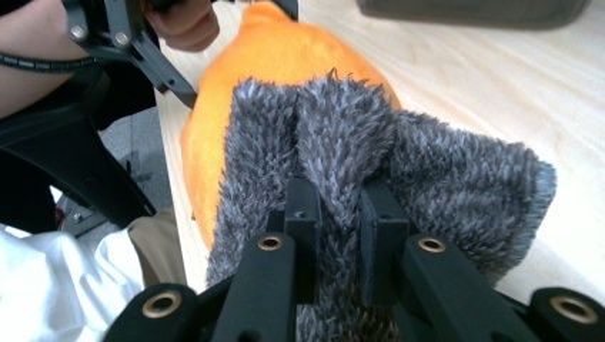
the surface at (360, 127) depth (from camera) = 3.2 inches
straight-line distance the surface at (598, 131) to the surface at (276, 42) = 7.7 inches
the surface at (581, 94) range from camera = 7.9 inches
lens-to-surface at (598, 131) distance = 7.2 inches
more distant of the surface at (453, 137) / the surface at (130, 195) = the surface at (130, 195)
distance camera to the surface at (276, 42) = 5.2 inches
